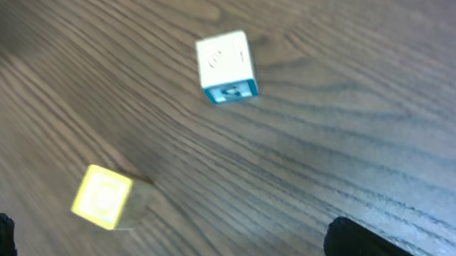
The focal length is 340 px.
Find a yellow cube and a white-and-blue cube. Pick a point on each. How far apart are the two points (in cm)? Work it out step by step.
Yellow cube: pixel (103, 196), depth ≈ 19.4 cm
White-and-blue cube: pixel (225, 67), depth ≈ 19.4 cm
Difference in the image plane ≈ 10.2 cm
Depth difference = 19.4 - 19.4 = 0.0 cm
Total distance = sqrt(difference in the image plane^2 + depth difference^2) = sqrt(10.2^2 + 0.0^2) = 10.2 cm
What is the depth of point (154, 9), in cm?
26.4
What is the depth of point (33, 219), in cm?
24.1
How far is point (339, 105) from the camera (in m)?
0.197
